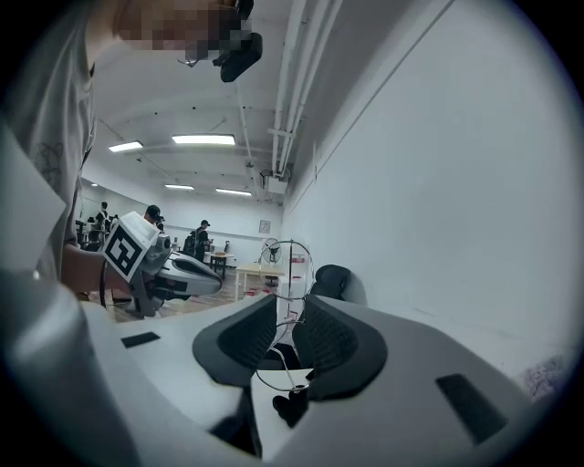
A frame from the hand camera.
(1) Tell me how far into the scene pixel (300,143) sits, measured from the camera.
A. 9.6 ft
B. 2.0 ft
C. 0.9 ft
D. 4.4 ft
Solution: A.
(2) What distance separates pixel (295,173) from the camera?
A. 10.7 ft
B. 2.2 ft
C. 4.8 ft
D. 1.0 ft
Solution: A.
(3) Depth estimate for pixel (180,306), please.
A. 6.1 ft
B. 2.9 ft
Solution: A.
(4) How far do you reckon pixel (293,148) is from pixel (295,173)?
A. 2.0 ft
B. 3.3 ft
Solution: A.
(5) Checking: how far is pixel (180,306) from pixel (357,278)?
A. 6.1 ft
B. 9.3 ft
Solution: B.
